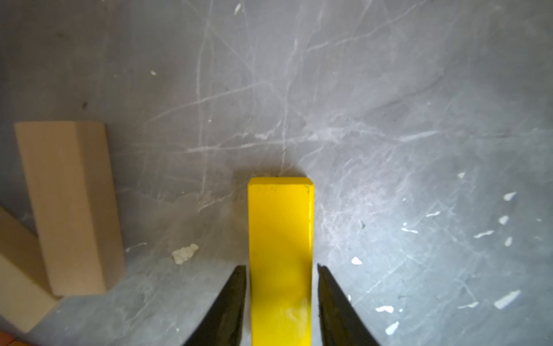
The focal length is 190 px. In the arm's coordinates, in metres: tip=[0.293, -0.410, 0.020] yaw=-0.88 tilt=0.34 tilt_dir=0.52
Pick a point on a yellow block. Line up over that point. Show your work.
Yellow block: at (280, 224)
Where the gripper would land: (278, 277)
Offset right in the picture ≈ 0.001 m
Offset up in the picture ≈ 0.028 m
Picture right, in the arm's axes = (cos(yaw), sin(yaw)) = (cos(-0.88), sin(-0.88)) = (0.637, -0.771)
Picture up, in the arm's axes = (-sin(yaw), cos(yaw)) = (0.771, 0.637)
Move = offset right × picture right + offset up × picture up = 0.001 × (0.637, -0.771) + 0.028 × (0.771, 0.637) = (0.022, 0.017) m
Target = tip + move = (0.293, -0.410) + (0.022, 0.017) = (0.315, -0.393) m
Length of the move = √(0.022² + 0.017²) = 0.028 m
Lined up already (within 0.02 m)? 0.028 ≥ 0.02, so no
